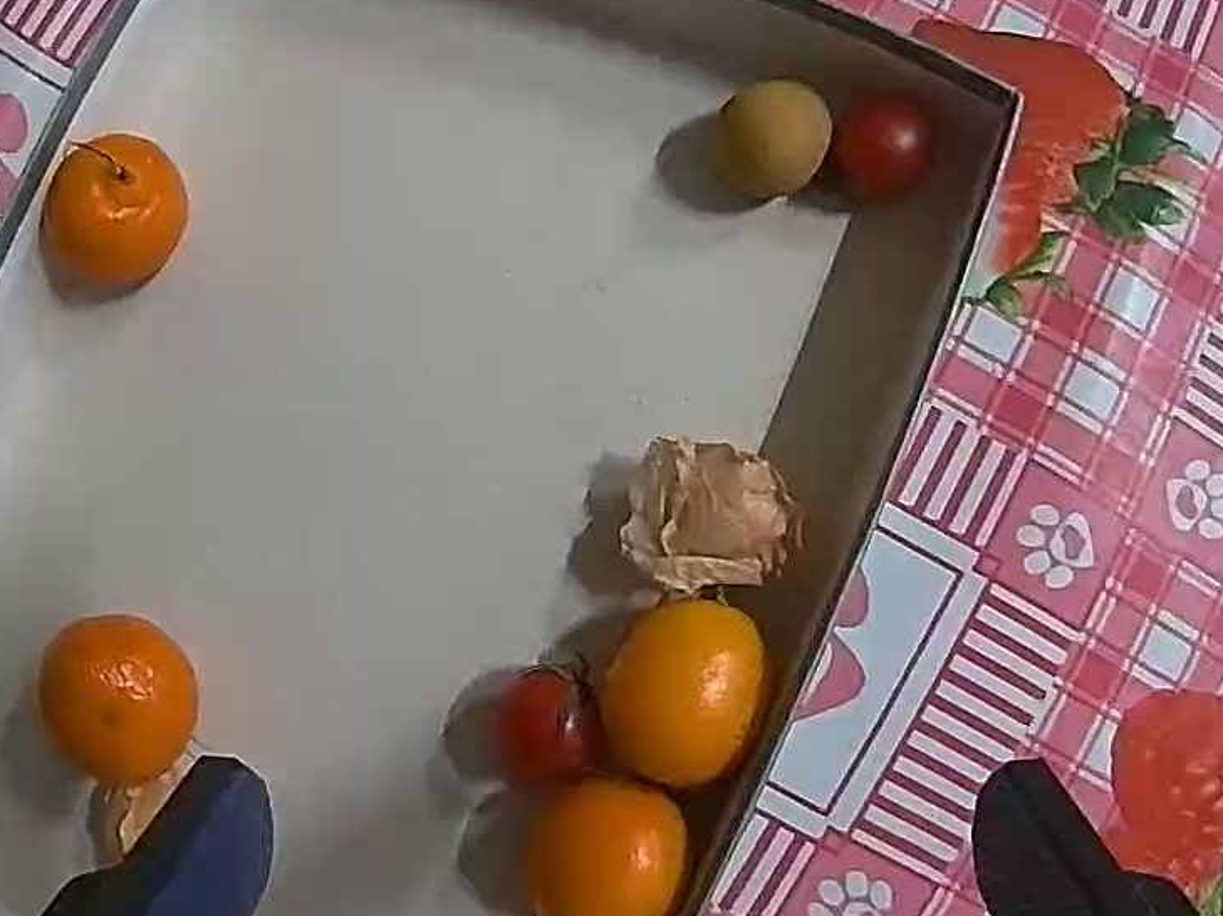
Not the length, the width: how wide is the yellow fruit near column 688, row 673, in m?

0.030 m.

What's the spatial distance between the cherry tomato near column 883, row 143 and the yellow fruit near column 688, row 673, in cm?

12.0 cm.

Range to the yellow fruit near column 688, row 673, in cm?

19.5 cm.

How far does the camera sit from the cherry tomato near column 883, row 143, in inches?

8.3 in.

